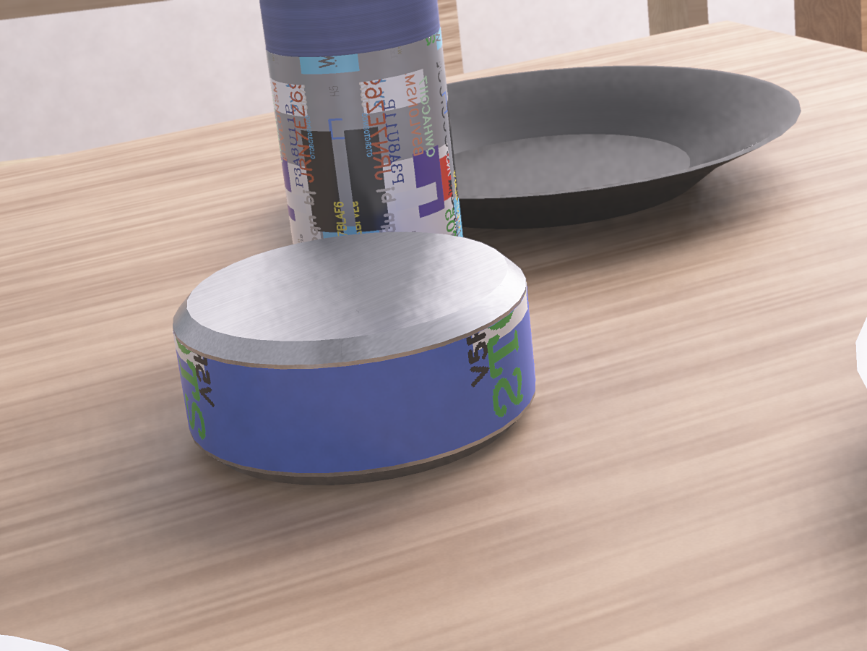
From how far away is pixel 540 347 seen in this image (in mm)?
471

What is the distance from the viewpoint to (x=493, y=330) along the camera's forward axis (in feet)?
1.327

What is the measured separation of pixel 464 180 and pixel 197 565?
0.882 ft

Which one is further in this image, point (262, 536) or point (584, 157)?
point (584, 157)

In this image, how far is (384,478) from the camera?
0.403m

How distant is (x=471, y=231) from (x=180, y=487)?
18.9cm

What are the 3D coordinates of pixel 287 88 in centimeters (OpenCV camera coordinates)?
(-3.9, -6.3, 47.8)

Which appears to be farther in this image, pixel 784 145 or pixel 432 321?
pixel 784 145

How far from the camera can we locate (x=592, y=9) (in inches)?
120.53

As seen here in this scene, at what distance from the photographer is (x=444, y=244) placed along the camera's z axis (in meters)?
0.447

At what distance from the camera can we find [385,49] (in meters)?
0.468

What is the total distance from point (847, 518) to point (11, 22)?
2.821m

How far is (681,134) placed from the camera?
634mm

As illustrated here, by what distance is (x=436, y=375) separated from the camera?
39.6 cm

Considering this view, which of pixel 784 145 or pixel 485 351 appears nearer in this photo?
pixel 485 351

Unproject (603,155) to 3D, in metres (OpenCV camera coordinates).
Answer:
(0.060, -0.060, 0.628)

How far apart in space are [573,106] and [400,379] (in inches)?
11.79
